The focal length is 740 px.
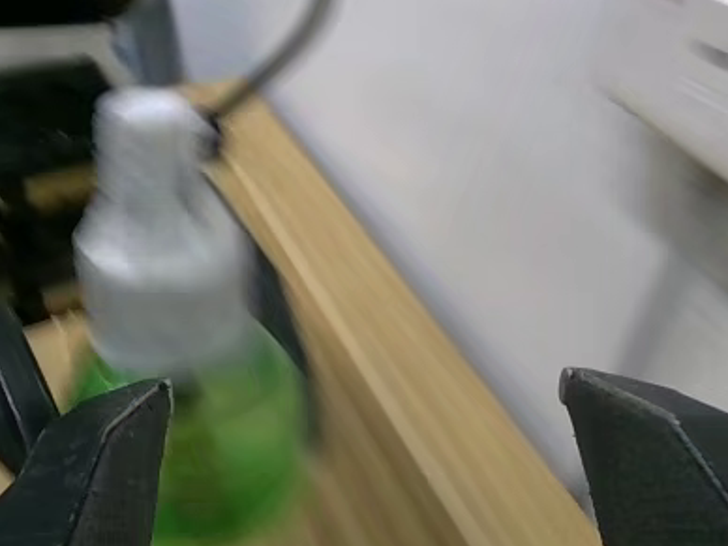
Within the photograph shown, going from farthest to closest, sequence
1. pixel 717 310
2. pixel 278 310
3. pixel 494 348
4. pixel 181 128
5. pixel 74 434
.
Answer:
pixel 494 348, pixel 717 310, pixel 278 310, pixel 181 128, pixel 74 434

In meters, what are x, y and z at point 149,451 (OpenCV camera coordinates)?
(-0.028, 0.024, 0.094)

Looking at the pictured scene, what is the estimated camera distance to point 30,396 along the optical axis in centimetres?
13.6

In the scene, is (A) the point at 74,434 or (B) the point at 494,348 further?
(B) the point at 494,348

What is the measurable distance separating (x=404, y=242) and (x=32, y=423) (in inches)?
15.40

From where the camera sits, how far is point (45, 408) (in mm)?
135

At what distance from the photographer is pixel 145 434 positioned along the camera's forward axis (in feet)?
0.302

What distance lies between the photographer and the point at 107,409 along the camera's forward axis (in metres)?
0.085

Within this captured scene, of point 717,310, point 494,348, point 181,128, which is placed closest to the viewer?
point 181,128

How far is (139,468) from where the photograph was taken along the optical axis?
3.48 inches

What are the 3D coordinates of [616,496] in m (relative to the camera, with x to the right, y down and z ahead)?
(0.031, 0.027, 0.091)

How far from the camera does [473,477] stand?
337 mm

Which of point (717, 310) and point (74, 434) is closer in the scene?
point (74, 434)

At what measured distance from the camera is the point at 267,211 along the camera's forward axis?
49.9cm

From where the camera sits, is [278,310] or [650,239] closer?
[278,310]

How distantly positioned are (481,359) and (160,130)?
1.155 ft

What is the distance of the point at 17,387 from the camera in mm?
136

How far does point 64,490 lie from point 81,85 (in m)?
0.130

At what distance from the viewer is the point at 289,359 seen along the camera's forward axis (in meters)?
0.144

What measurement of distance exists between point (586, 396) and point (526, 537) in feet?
0.773

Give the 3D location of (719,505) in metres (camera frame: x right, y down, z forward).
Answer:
(0.033, 0.022, 0.069)

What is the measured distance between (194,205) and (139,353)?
1.05 inches

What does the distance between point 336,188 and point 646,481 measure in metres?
0.476
